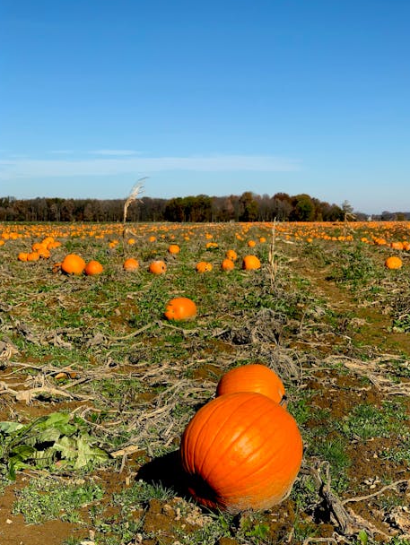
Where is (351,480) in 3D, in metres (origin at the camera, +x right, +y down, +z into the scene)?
(1.21, 1.72, 3.97)

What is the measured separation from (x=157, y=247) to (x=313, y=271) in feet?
23.2

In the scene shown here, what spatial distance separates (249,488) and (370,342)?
223 inches

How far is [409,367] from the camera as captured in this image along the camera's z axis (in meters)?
6.99

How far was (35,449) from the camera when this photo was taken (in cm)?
418

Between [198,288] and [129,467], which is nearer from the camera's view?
[129,467]

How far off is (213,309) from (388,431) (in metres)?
5.69

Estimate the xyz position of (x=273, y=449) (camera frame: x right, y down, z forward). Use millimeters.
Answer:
(495, 1286, 3484)

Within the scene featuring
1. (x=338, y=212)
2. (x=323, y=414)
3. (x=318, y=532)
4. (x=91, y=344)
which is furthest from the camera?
(x=338, y=212)

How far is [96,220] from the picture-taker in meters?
74.6

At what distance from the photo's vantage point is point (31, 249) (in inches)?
766

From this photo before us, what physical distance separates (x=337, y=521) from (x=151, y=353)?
4607mm

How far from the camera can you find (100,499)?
373cm

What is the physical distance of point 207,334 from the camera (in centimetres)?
838

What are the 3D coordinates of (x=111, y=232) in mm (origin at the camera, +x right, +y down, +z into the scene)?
(-6127, -2621, 31797)

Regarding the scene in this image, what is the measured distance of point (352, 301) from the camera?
38.6 feet

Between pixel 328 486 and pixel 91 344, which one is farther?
pixel 91 344

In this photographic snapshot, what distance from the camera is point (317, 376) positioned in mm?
6485

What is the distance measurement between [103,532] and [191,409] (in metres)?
2.19

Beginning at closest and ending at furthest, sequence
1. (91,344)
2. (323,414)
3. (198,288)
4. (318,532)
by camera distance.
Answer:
(318,532) < (323,414) < (91,344) < (198,288)

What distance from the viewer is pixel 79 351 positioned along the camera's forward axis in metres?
7.46

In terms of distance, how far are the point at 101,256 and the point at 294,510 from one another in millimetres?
14233

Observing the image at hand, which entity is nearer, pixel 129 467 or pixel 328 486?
pixel 328 486
